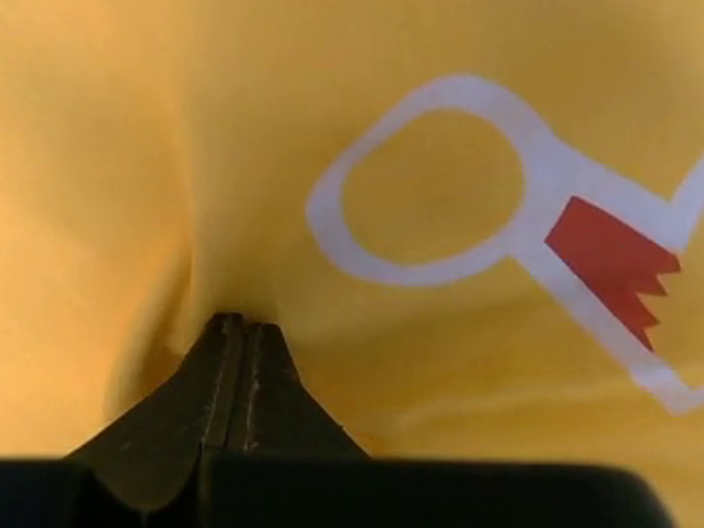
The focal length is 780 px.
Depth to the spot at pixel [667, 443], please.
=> 14.9cm.
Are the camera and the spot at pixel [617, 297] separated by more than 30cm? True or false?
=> False.
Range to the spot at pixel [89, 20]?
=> 12.5cm.
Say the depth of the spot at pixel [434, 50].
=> 12.5cm.
